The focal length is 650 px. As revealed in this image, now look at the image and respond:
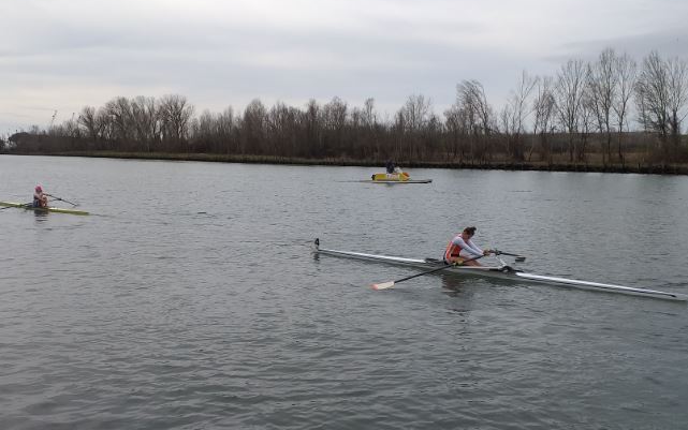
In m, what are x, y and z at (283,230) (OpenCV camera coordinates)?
(-2.76, 0.69, 29.51)

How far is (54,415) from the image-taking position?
8705 millimetres

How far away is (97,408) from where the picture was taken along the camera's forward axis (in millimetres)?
8984

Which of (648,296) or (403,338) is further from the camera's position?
(648,296)

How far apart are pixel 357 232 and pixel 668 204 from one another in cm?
2605

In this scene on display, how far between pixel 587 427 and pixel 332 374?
3.90 meters

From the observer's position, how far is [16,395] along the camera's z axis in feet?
30.7

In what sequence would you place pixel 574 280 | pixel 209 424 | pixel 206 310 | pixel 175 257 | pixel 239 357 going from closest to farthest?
pixel 209 424 < pixel 239 357 < pixel 206 310 < pixel 574 280 < pixel 175 257

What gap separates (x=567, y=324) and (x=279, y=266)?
362 inches

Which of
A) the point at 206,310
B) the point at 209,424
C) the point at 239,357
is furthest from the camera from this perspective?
the point at 206,310

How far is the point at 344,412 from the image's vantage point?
29.9 ft

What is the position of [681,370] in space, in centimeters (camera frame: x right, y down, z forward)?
(581, 269, 1135)

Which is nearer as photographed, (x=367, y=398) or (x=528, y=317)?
(x=367, y=398)

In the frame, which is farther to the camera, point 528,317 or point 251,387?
point 528,317

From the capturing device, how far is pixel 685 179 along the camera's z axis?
232 ft

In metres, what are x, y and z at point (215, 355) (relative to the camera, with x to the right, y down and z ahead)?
(-2.28, 2.49, 11.31)

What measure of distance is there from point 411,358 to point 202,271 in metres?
9.26

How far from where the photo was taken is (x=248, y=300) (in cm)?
1548

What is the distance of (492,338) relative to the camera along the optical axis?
513 inches

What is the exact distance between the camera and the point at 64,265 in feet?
63.7

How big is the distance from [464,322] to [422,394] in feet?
14.9

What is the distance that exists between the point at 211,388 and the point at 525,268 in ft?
43.9

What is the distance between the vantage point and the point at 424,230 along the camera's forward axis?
30.5 meters
